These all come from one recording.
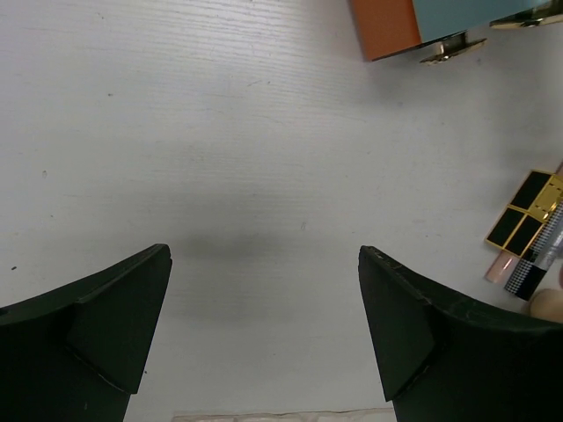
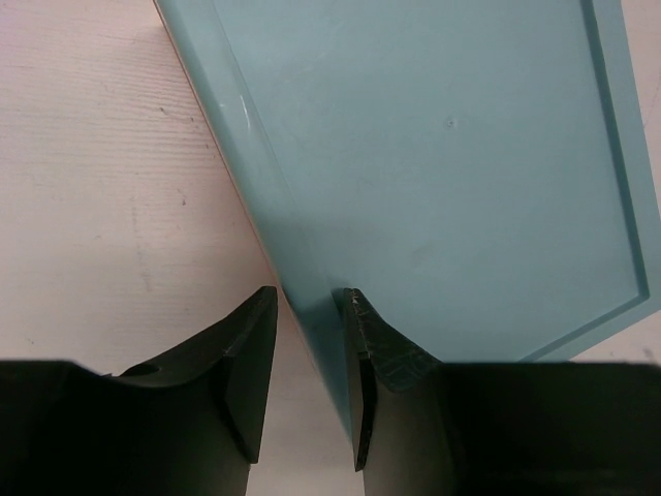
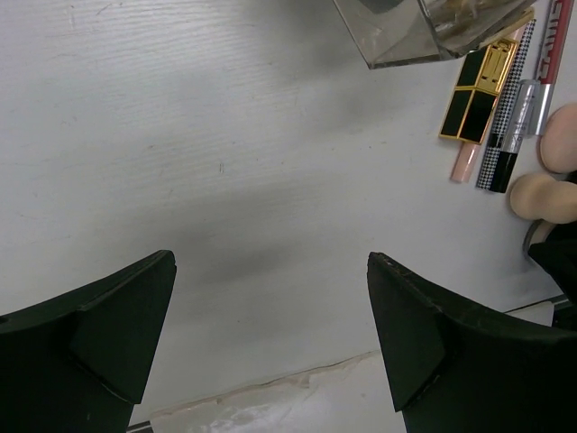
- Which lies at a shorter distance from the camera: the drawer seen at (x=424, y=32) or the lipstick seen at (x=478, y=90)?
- the drawer
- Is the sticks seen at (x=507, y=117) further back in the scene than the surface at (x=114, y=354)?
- yes
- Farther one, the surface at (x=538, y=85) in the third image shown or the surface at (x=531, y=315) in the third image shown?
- the surface at (x=531, y=315) in the third image shown
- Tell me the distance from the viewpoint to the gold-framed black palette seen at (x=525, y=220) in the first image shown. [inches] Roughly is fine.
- 11 inches
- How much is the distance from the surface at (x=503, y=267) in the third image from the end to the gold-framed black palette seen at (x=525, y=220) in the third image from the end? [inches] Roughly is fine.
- 2 inches
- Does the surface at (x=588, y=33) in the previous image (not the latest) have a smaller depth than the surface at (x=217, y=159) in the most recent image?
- yes
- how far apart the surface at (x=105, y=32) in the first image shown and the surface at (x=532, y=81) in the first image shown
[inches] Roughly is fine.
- 13 inches
